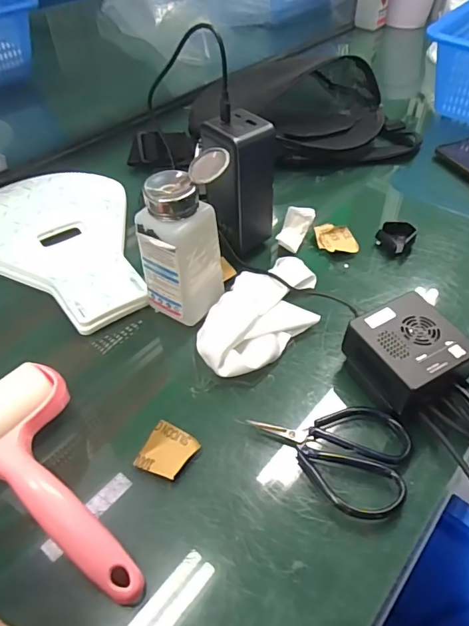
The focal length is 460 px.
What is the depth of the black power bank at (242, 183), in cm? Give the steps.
Opposite edges: (241, 108), (241, 257)
Real size ≈ 14.7 cm
Size in the image = 257 − 108 = 149 px
Distance = focal length × real size ÷ size in the image = 460 × 14.7 ÷ 149 = 45.4 cm
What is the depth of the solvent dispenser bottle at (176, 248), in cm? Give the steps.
Opposite edges: (196, 156), (191, 326)
Real size ≈ 14.4 cm
Size in the image = √((196 − 191)² + (326 − 156)²) = 170 px
Distance = focal length × real size ÷ size in the image = 460 × 14.4 ÷ 170 = 39.0 cm
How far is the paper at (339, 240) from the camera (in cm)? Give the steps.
Opposite edges: (315, 241), (357, 242)
Real size ≈ 4.6 cm
Size in the image = √((357 − 315)² + (242 − 241)²) = 42 px
Distance = focal length × real size ÷ size in the image = 460 × 4.6 ÷ 42 = 50.4 cm
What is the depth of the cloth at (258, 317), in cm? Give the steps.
Opposite edges: (206, 365), (310, 270)
Real size ≈ 12.9 cm
Size in the image = √((310 − 206)² + (365 − 270)²) = 141 px
Distance = focal length × real size ÷ size in the image = 460 × 12.9 ÷ 141 = 42.1 cm
